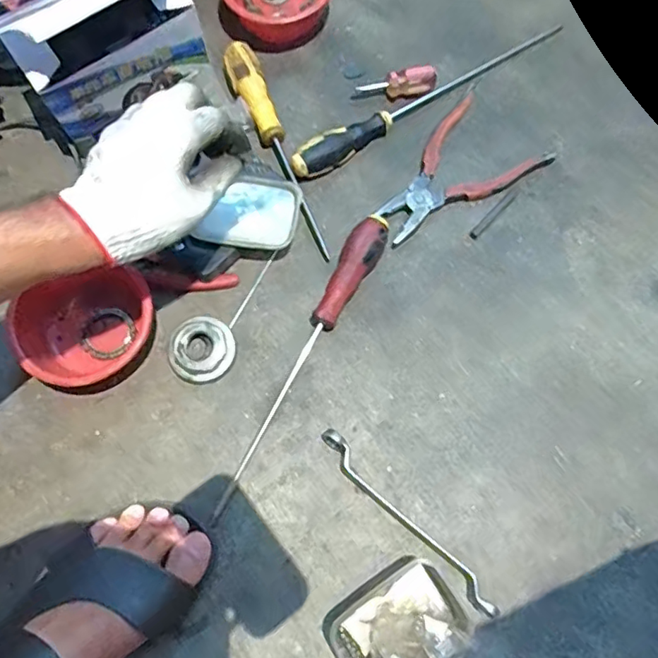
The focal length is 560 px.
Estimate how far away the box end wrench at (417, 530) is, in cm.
46.0
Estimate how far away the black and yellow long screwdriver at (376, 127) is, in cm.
57.0
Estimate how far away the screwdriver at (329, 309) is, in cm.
48.9
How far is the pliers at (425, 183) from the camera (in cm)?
55.6
